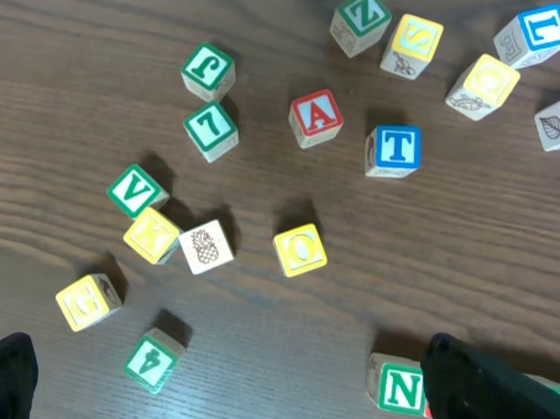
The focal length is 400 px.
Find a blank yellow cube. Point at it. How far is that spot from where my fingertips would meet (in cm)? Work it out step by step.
Where the fingertips would meet: at (221, 357), depth ≈ 9.5 cm
Blank yellow cube: at (89, 300), depth ≈ 28.1 cm
Ahead = object depth − fingertip depth = 28.1 − 9.5 = 18.6 cm
Right of the fingertips ≈ -9.4 cm
Down from the fingertips ≈ 2.6 cm
Distance = √(ahead² + right² + down²) = √(18.6² + (-9.4)² + 2.6²) = 21.0 cm
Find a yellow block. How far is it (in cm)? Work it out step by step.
Pixel: (418, 31)
Edge pixels: (396, 30), (437, 44)
Span in the image = √((437 − 396)² + (44 − 30)²) = 43 px
Real span ≈ 3.1 cm
Depth = focal length × real span ÷ span in the image = 400 × 3.1 ÷ 43 = 28.8 cm
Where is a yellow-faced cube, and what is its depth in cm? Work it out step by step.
Pixel: (298, 244)
Edge pixels: (278, 258), (321, 243)
Span in the image = √((321 − 278)² + (258 − 243)²) = 46 px
Real span ≈ 3.1 cm
Depth = focal length × real span ÷ span in the image = 400 × 3.1 ÷ 46 = 27.0 cm
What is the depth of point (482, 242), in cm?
29.6
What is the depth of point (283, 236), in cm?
27.7
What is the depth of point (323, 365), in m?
0.293
